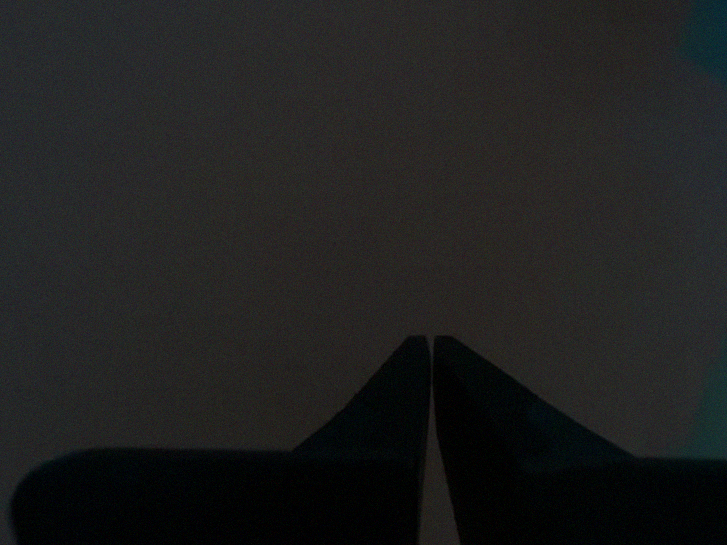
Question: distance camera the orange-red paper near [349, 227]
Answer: 0.135 m.

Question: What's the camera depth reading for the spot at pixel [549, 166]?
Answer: 0.143 m.

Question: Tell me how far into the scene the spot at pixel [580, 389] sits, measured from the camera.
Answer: 0.129 m.

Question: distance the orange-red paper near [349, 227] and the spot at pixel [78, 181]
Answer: 0.073 m.

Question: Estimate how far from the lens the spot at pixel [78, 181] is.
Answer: 0.133 m.

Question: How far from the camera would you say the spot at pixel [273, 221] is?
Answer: 0.134 m.

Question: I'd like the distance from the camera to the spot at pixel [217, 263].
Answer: 0.130 m.

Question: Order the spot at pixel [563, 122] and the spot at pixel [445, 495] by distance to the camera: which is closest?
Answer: The spot at pixel [445, 495].

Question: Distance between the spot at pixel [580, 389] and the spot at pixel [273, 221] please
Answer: 0.094 m.

